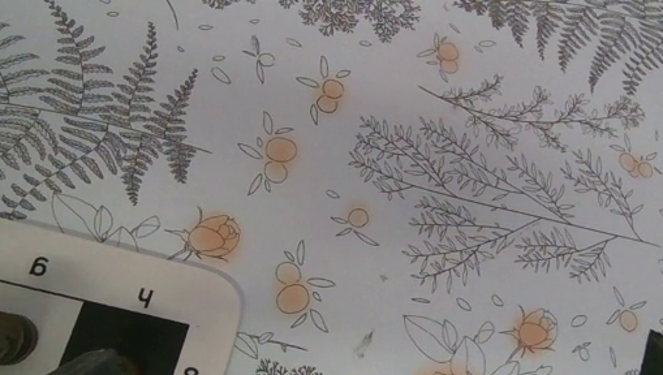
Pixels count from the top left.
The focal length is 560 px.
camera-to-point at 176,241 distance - 22.0 cm
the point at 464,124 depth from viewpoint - 25.5 cm
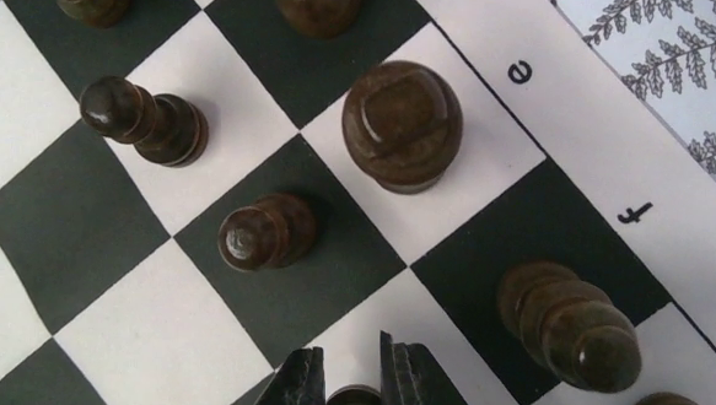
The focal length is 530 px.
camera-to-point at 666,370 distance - 10.5 cm
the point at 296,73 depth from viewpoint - 11.6 cm
